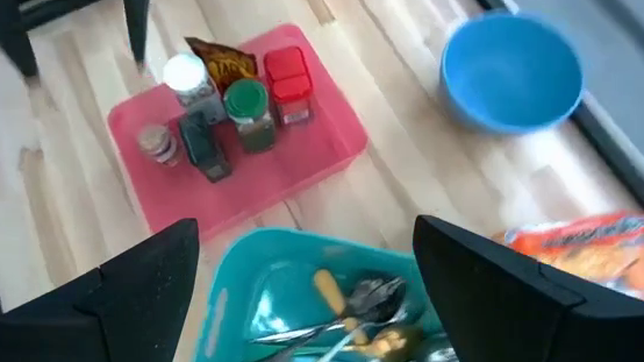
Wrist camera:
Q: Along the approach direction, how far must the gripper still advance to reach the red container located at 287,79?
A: 13.0 in
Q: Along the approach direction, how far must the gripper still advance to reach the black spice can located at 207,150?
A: 11.5 in
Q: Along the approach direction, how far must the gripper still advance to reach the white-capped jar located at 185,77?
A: 12.2 in
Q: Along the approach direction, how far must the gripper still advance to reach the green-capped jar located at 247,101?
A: 11.3 in
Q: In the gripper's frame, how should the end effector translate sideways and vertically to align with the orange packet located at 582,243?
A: right: 10.1 in / down: 4.7 in
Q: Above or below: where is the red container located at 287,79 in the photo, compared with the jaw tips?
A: above
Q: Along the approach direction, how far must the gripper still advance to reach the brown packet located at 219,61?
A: 12.8 in
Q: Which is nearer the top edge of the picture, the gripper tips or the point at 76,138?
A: the point at 76,138
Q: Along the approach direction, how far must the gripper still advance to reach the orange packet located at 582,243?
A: 7.6 in
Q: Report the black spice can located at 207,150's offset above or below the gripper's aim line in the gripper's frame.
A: down: 2.5 in
